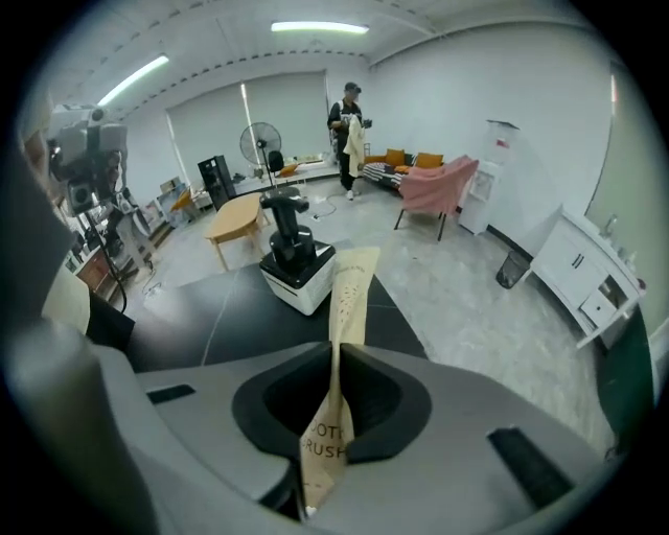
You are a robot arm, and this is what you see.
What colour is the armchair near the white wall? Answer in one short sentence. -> The armchair is pink.
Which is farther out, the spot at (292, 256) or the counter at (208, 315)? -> The counter
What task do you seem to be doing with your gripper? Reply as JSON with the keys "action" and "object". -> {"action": "holding", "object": "paper packet with printed text"}
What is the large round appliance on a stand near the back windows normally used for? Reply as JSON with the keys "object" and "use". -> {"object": "fan", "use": "moving air to cool a room"}
